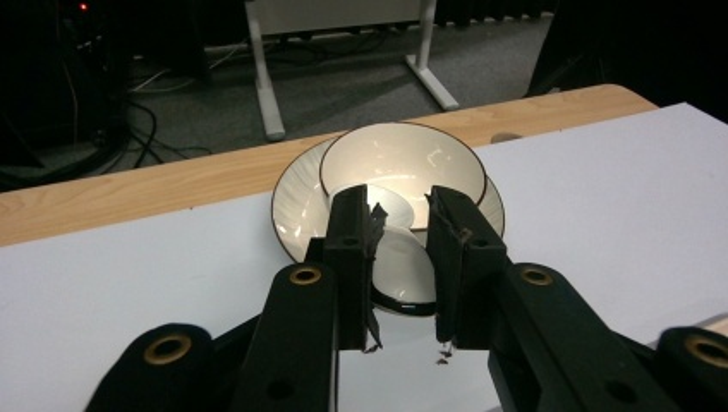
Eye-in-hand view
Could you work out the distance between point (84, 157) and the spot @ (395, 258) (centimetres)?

~161.4 centimeters

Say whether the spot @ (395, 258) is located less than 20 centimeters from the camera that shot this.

Yes

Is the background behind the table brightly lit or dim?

The background behind the table is dim.

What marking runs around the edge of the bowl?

A thin dark rim line

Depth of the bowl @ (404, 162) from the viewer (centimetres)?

~30.5 centimeters

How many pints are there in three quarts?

Six pints

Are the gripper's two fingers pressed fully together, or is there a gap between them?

The gripper is partly open, with a gap between its fingers.

